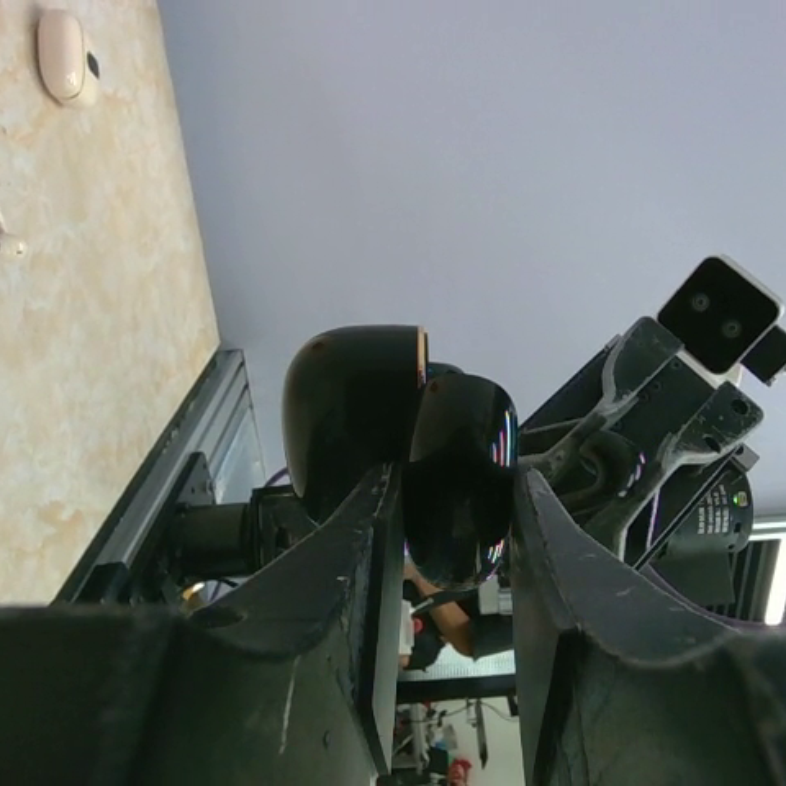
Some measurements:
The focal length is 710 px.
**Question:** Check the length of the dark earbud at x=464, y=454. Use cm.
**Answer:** 4 cm.

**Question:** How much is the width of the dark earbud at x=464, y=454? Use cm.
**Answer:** 2 cm.

